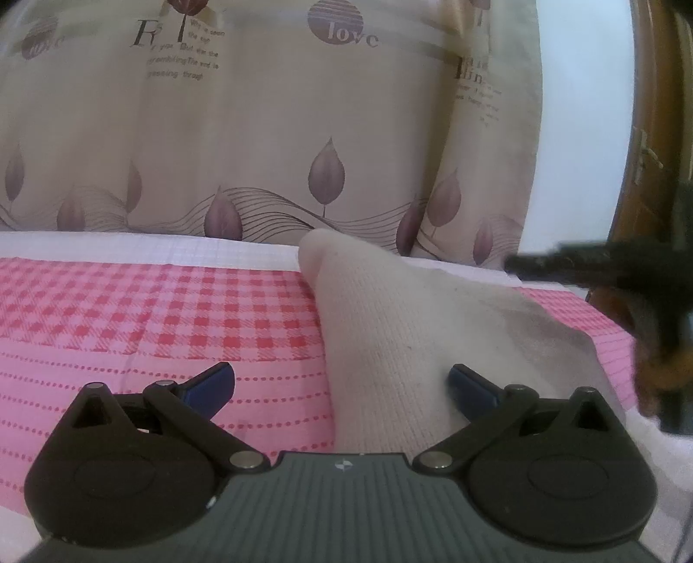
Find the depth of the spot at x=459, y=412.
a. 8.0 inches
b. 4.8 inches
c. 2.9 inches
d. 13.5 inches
b
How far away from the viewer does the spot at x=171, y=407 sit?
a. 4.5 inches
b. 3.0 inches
b
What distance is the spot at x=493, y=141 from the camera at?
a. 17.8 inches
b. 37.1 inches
a
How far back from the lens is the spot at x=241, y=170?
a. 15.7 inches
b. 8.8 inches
a
